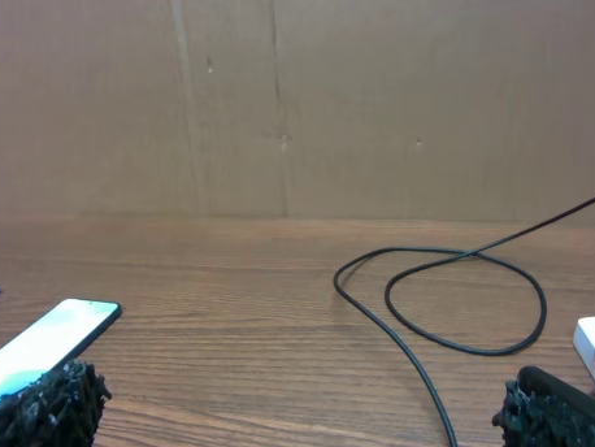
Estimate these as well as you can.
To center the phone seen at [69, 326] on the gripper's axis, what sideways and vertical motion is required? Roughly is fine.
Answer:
Left by 24 cm / down by 19 cm.
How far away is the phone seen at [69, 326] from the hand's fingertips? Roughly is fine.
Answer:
40 cm.
